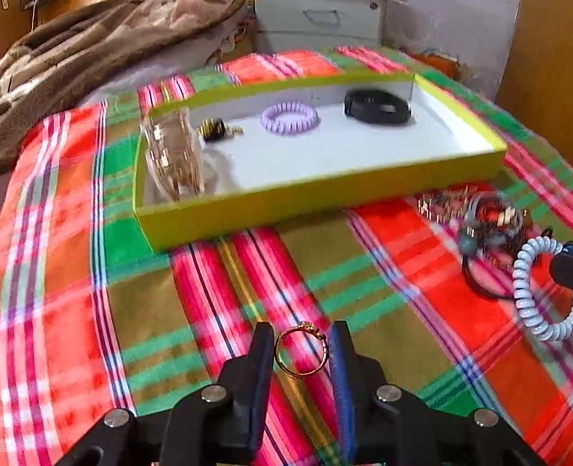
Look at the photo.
### Camera-to-surface at (286,382) range?
approximately 0.138 meters

### Can you tell how far the surface at (311,32) is from the camera?
approximately 0.839 meters

### Please report the distance between the lens and the surface at (226,52).
approximately 0.811 meters

### Guess how far the surface at (304,394) is from the lens.
approximately 0.134 meters

